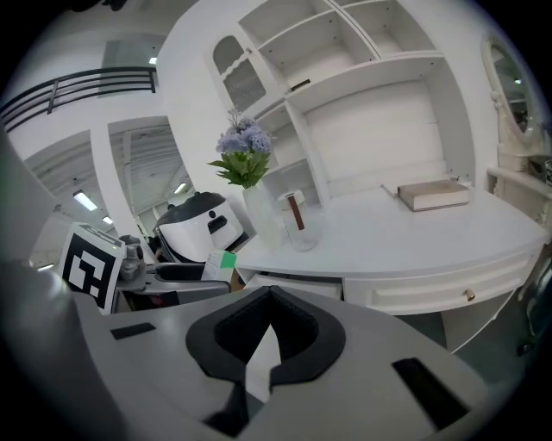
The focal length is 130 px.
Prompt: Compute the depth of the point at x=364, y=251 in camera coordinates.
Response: 25.2 cm

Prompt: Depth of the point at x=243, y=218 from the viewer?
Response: 116.0 cm

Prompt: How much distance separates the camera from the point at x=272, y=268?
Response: 33.3 cm

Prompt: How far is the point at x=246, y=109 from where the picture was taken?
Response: 47.9 cm

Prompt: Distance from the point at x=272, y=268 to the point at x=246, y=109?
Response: 65.9 cm

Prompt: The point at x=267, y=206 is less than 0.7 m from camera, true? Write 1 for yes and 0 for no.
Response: 1

